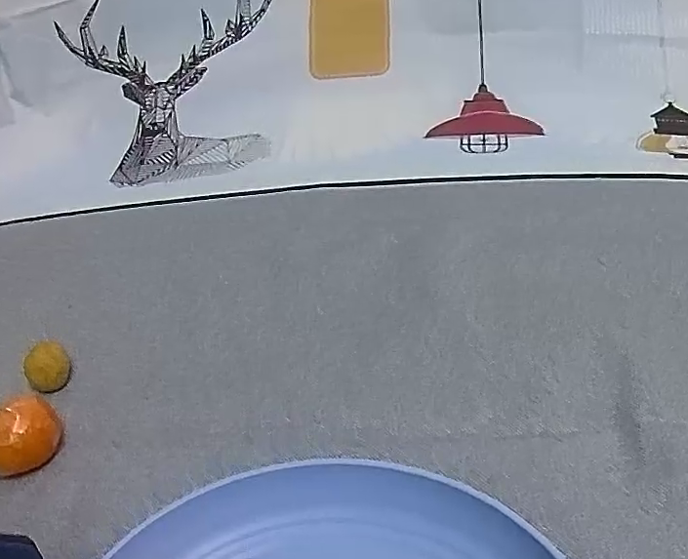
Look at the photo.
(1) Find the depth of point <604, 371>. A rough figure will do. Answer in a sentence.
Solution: Point <604, 371> appears at a camera distance of 0.32 m.
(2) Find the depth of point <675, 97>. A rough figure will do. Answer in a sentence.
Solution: Point <675, 97> appears at a camera distance of 0.50 m.
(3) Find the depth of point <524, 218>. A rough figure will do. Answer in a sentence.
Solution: Point <524, 218> appears at a camera distance of 0.42 m.
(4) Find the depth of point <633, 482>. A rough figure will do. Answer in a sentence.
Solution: Point <633, 482> appears at a camera distance of 0.27 m.
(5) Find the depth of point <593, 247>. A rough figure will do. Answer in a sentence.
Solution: Point <593, 247> appears at a camera distance of 0.39 m.
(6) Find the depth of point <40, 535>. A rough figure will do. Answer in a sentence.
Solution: Point <40, 535> appears at a camera distance of 0.30 m.
